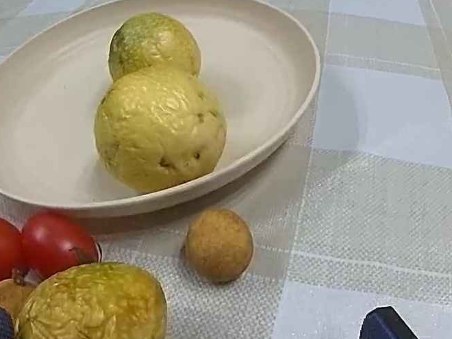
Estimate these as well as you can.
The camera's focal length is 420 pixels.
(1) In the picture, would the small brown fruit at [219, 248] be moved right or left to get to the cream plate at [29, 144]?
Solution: left
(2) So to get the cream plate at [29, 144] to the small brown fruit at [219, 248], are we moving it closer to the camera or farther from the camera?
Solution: closer
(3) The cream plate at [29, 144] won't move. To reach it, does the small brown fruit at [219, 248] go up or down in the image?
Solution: up
